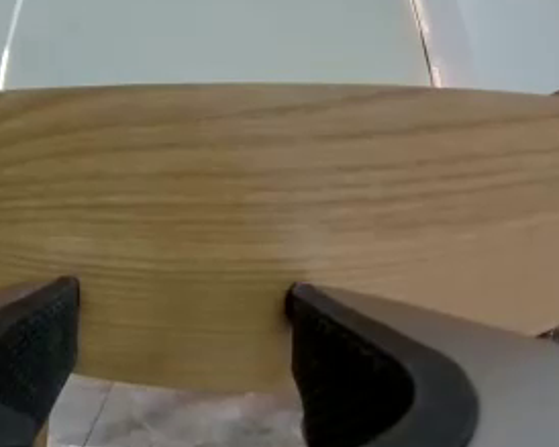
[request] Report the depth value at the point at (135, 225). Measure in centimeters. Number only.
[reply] 9
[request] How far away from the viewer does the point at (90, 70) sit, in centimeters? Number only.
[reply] 83
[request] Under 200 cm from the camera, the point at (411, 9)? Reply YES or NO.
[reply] YES
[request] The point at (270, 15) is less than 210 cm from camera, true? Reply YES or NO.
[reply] YES
